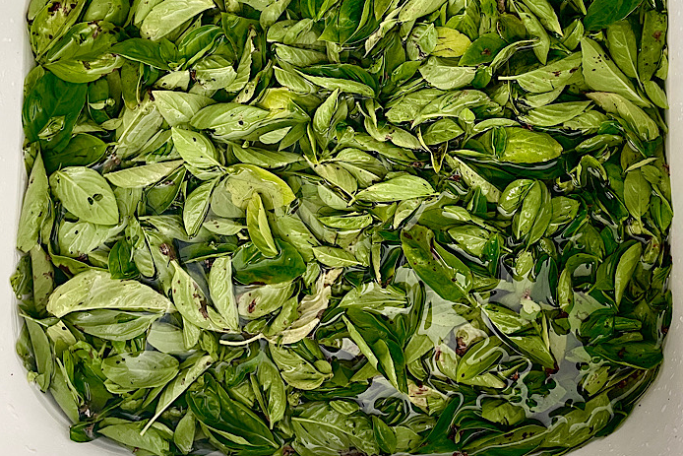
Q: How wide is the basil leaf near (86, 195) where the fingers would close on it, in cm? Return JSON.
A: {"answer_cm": 2.7}
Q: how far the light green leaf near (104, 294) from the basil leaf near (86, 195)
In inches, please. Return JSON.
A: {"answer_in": 2.2}
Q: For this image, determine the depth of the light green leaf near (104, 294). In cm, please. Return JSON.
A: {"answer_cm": 51.8}
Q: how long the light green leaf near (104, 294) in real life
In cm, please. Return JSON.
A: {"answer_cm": 6.6}
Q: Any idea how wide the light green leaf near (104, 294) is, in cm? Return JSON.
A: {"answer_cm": 2.1}
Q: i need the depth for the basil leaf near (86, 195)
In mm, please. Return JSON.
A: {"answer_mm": 521}
